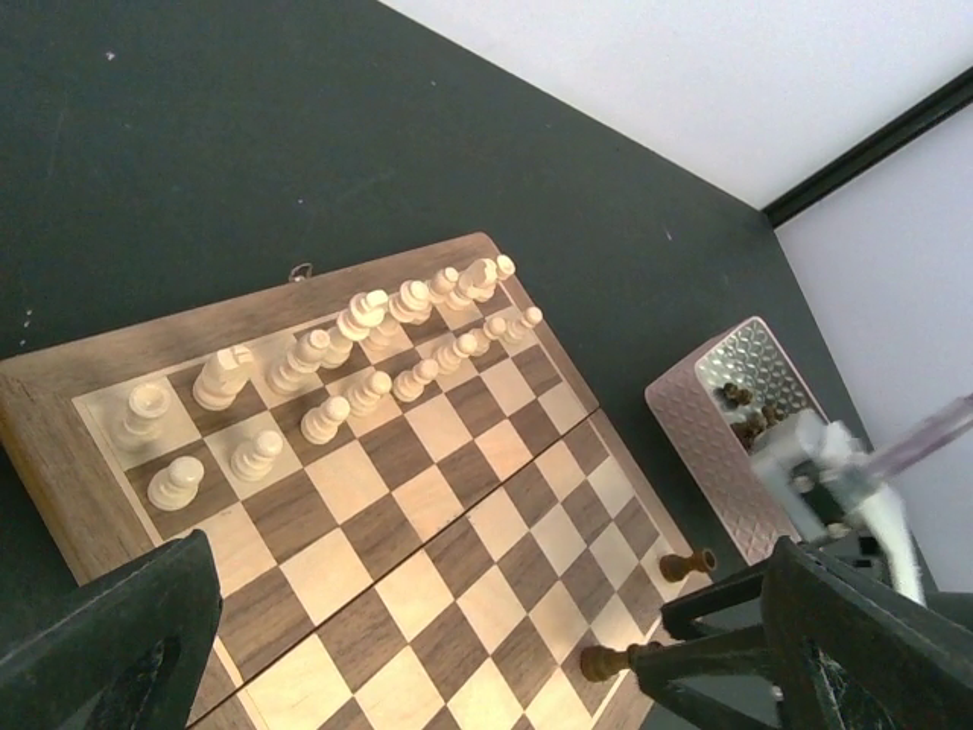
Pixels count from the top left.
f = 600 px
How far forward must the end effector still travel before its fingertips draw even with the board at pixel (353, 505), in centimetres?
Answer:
14.0
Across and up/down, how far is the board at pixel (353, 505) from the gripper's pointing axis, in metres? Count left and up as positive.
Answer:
0.063, -0.098
